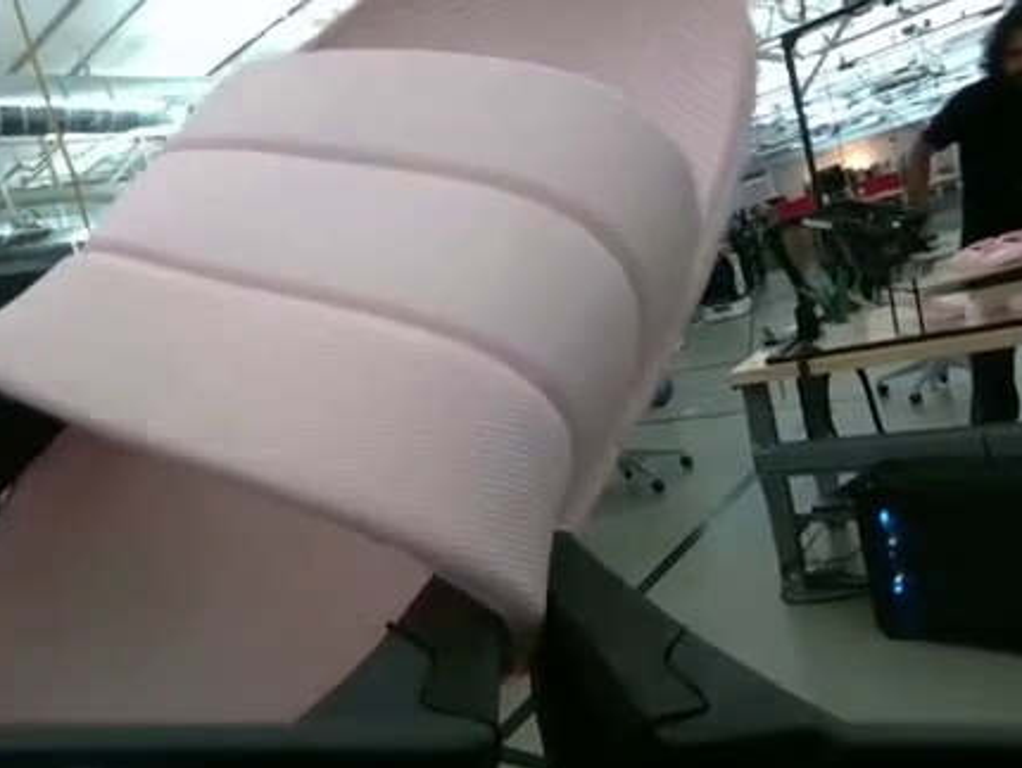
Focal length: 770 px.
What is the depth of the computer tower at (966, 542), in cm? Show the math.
Actual size ~ 51.5 cm
Opposite edges: (966, 460), (966, 643)
Size in pixels = 643 - 460 = 183 px
Depth = focal length * actual size / size in pixels = 770 * 51.5 / 183 = 216.7 cm
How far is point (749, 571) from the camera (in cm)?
290.8
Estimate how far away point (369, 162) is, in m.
0.11
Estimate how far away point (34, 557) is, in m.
0.14
